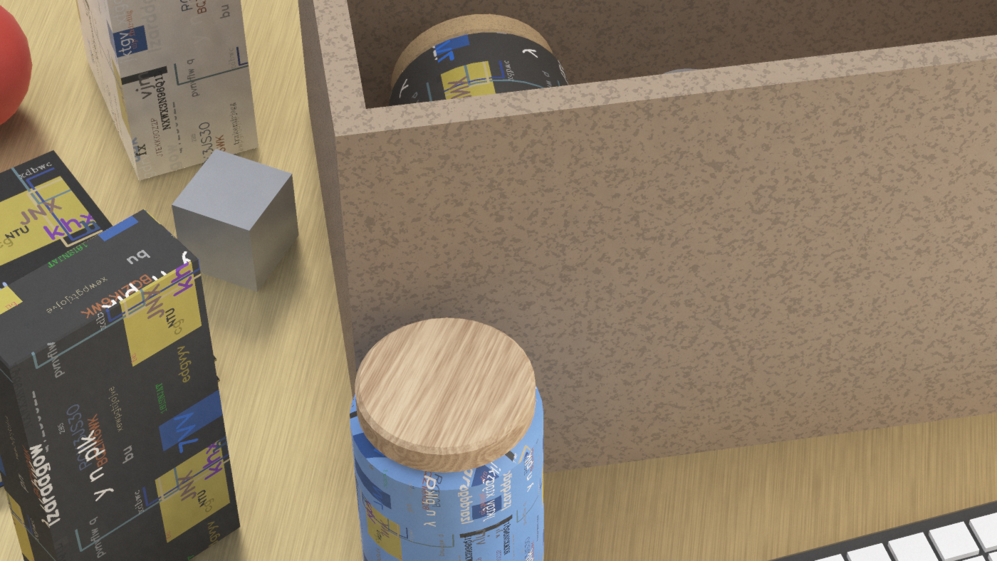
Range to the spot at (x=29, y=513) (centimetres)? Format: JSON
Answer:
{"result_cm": 95.0}
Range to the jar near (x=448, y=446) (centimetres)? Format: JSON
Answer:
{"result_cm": 89.3}
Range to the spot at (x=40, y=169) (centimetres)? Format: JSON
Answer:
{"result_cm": 116.4}
